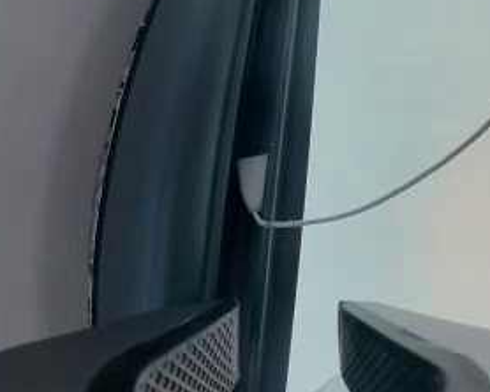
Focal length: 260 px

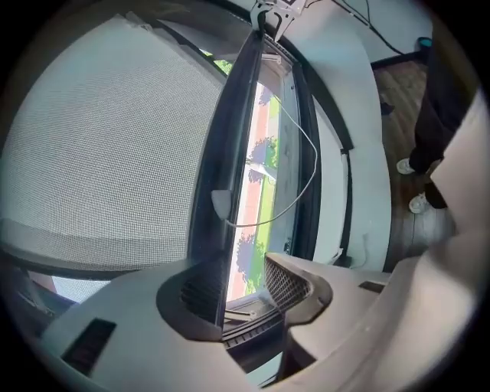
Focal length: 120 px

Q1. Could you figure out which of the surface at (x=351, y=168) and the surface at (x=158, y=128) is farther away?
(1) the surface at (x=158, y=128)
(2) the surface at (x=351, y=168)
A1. 2

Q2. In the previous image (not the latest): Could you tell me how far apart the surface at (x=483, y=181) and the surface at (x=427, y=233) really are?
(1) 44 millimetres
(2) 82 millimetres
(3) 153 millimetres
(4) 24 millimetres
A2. 2

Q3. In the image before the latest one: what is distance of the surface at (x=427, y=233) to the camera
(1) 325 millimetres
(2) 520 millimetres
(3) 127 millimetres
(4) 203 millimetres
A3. 4

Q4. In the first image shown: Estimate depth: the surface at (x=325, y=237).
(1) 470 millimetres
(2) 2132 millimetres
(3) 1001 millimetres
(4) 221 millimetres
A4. 4

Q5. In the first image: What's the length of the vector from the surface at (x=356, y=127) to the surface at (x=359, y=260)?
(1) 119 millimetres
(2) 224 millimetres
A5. 1

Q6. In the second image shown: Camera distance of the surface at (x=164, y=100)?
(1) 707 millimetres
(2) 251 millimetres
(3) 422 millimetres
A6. 2

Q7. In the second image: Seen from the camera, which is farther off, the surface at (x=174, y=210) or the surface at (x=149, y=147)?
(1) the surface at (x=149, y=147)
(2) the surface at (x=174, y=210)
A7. 2

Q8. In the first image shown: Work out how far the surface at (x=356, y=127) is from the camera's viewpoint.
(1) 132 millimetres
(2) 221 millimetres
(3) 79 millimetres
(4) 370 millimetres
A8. 2

